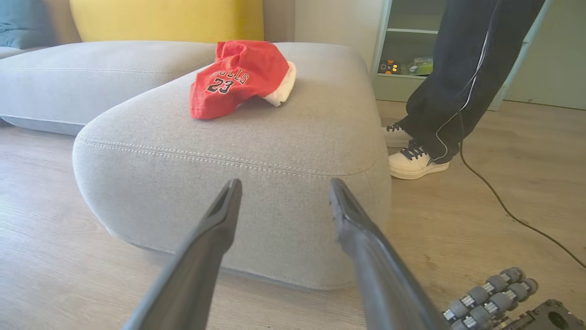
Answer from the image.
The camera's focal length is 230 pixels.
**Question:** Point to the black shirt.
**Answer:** not in this picture

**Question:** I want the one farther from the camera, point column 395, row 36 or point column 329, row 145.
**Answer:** point column 395, row 36

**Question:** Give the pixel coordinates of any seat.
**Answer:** column 257, row 151

